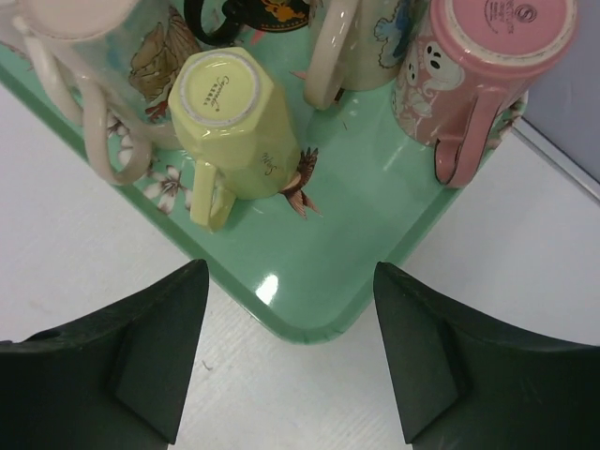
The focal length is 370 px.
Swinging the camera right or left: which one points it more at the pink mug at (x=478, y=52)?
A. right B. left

A

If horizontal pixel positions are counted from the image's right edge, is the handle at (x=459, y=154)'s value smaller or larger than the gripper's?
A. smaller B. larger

A

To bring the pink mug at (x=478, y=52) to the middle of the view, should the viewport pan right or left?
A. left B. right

B

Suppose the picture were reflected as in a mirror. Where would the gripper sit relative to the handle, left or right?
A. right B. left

A

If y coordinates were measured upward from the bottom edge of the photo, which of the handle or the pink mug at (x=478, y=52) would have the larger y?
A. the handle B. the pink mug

B

